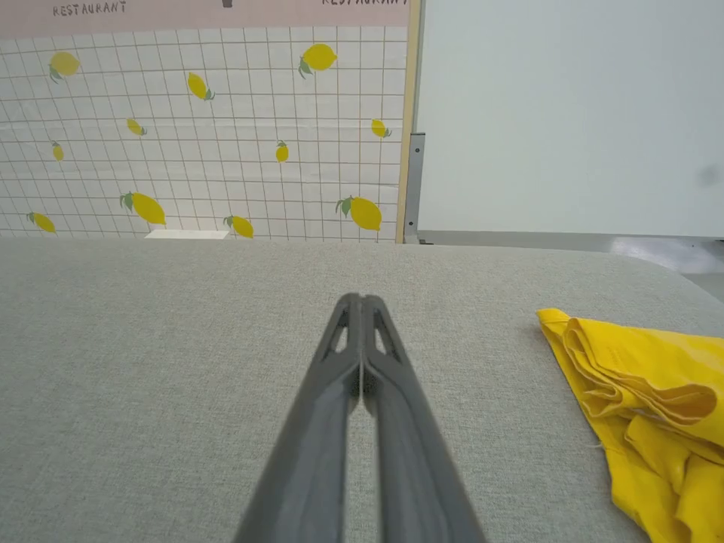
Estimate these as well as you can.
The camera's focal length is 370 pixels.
**Question:** What's the camera's distance to the spot at pixel (417, 289)? A rough figure will do.
**Answer:** Seen from the camera, the spot at pixel (417, 289) lies at a depth of 14 inches.

**Question:** How far is the spot at pixel (173, 216) from me, looking through this camera? A rough figure will do.
**Answer:** In camera coordinates, the spot at pixel (173, 216) has a depth of 39 inches.

**Question:** Which one is deeper in the image, the spot at pixel (379, 19) or the spot at pixel (253, 291)?
**Answer:** Of the two, the spot at pixel (253, 291) and the spot at pixel (379, 19), the farther is the spot at pixel (379, 19).

**Question:** What's the depth to the spot at pixel (191, 138)? A rough figure will do.
**Answer:** The camera sees the spot at pixel (191, 138) at a depth of 35 inches.

**Question:** Camera-to-spot at pixel (52, 176) range? A rough figure will do.
**Answer:** Relative to the camera, the spot at pixel (52, 176) sits at a depth of 37 inches.

